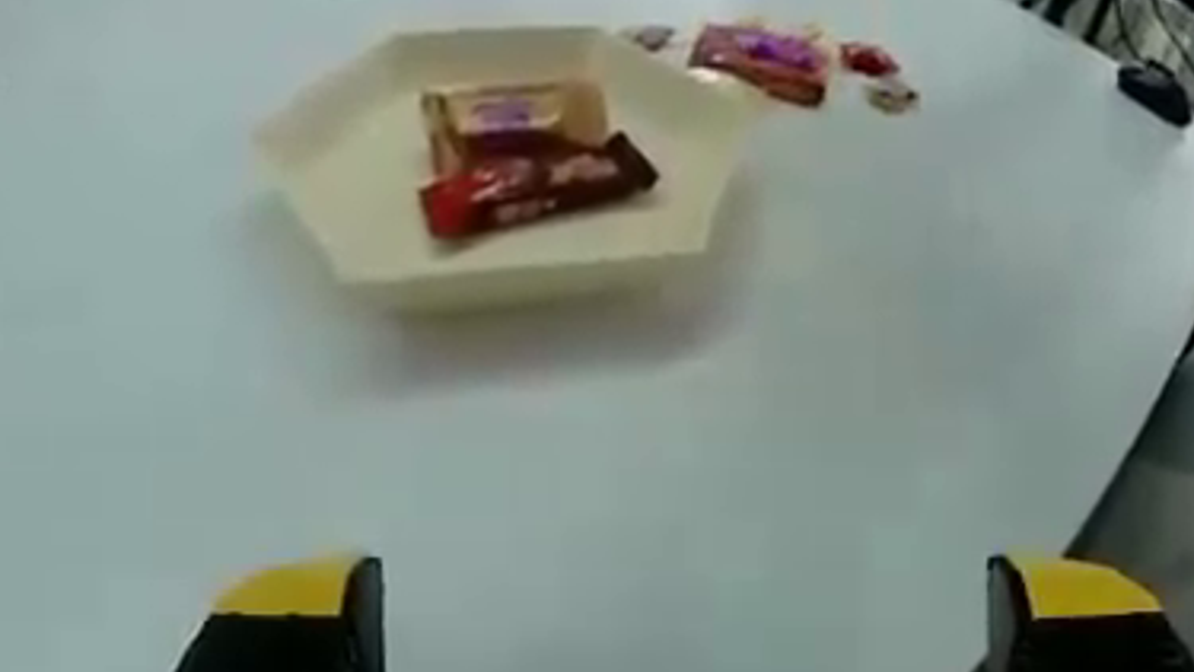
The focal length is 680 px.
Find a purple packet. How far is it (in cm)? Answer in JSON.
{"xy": [759, 58], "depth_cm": 38.3}
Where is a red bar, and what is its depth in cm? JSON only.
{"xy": [533, 183], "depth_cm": 24.9}
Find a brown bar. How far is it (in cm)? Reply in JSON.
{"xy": [504, 106], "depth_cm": 26.9}
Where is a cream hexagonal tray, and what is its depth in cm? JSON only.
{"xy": [348, 208], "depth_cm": 24.6}
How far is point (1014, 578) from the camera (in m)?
0.096
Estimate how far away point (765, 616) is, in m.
0.159
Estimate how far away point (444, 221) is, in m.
0.234
